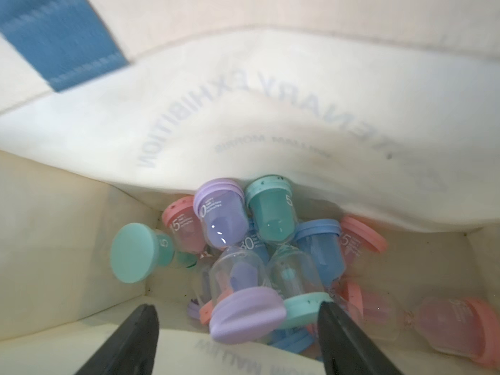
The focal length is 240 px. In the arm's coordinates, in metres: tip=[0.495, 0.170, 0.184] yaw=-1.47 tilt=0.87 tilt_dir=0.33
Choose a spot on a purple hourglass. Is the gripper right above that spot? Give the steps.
Purple hourglass: at (221, 221)
Spot straight below the gripper: (256, 305)
Error right in the picture ≈ -0.030 m
Error up in the picture ≈ 0.049 m
Picture right, in the arm's axes = (cos(yaw), sin(yaw)) = (cos(-1.47), sin(-1.47)) = (0.101, -0.995)
Picture up, in the arm's axes = (-sin(yaw), cos(yaw)) = (0.995, 0.101)
Move = error right * picture right + error up * picture up = -0.030 * (0.101, -0.995) + 0.049 * (0.995, 0.101) = (0.046, 0.035) m
New position = tip + move = (0.495, 0.170) + (0.046, 0.035) = (0.541, 0.205) m
Distance to move = sqrt(0.046^2 + 0.035^2) = 0.058 m
Lined up (within 0.02 m)? 0.058 >= 0.02, so no
